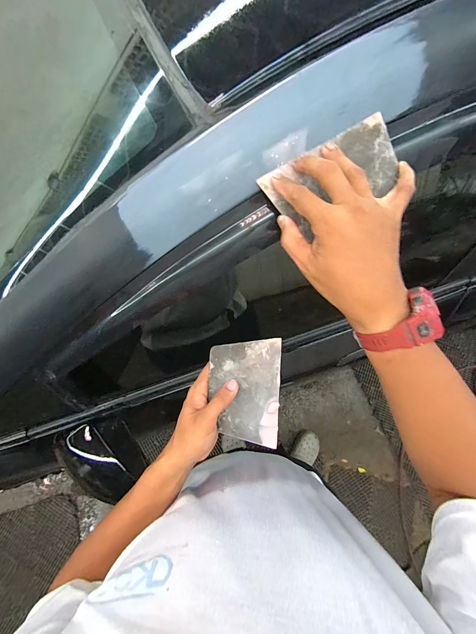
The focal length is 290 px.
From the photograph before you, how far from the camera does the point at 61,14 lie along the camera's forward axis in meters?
0.779

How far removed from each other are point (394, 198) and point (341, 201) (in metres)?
0.062

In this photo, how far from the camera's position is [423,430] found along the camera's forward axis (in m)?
0.292

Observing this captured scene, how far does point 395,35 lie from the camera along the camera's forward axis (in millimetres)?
283

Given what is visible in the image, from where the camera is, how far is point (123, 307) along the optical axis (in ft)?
1.284

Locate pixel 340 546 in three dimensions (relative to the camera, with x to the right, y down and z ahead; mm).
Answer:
(101, 227, 285)

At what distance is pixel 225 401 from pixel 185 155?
29.5 cm

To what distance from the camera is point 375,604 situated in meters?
0.222

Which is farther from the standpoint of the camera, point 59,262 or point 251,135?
point 59,262

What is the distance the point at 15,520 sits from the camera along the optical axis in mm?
1328

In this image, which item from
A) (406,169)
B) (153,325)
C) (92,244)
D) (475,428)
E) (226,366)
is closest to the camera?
(475,428)

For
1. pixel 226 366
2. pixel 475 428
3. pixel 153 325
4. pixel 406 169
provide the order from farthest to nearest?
pixel 153 325 → pixel 226 366 → pixel 406 169 → pixel 475 428

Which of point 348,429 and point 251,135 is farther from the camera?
point 348,429

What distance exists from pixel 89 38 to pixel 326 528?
4.225 feet

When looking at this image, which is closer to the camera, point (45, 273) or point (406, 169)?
point (406, 169)

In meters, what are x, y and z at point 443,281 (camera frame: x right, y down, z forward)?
(0.457, -0.079, 0.641)

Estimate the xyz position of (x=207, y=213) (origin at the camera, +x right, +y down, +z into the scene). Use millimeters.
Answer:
(-36, -120, 333)

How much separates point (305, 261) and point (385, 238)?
0.075 meters

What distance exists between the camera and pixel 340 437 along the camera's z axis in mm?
1461

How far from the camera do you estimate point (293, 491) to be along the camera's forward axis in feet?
1.267

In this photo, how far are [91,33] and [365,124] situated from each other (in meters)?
0.987

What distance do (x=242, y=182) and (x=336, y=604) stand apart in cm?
38.9

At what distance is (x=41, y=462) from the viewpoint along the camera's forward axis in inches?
31.63
